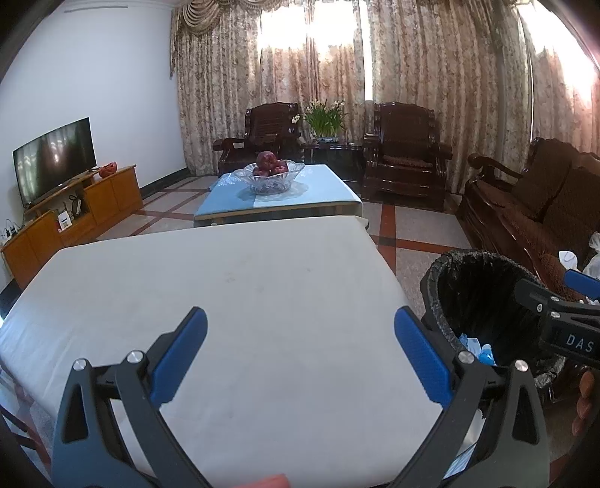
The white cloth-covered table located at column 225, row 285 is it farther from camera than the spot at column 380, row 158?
no

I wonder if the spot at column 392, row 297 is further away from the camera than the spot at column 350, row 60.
no

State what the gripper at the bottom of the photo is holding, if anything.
Nothing; its jaws are open and empty

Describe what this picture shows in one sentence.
A gripper with blue pads is over a bare white table in a living room with dark armchairs, a sofa, patterned curtains, a TV on a wooden cabinet, a bowl of dark red fruit on a low table, and a black-lined trash bin.

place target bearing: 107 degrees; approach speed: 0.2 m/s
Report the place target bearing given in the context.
107 degrees

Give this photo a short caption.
Gripper over a white table in a living room

